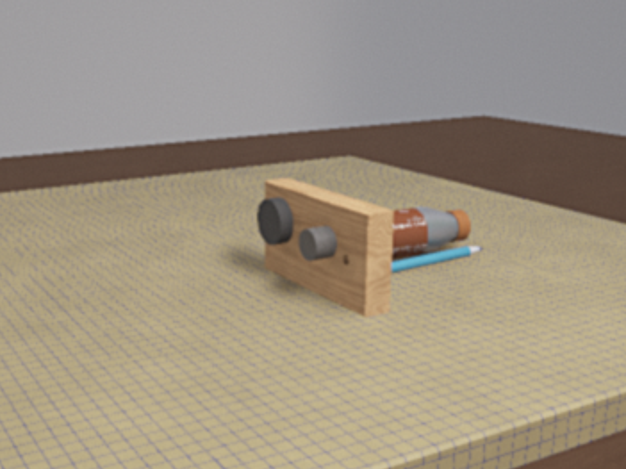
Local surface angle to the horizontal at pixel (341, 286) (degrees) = 90
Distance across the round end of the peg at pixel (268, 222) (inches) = 1.5
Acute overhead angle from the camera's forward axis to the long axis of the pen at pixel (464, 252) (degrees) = 53
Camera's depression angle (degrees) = 15
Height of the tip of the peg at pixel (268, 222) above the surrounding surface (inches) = 0.5
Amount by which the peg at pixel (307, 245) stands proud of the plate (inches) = 0.7
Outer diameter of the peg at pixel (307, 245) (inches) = 1.0
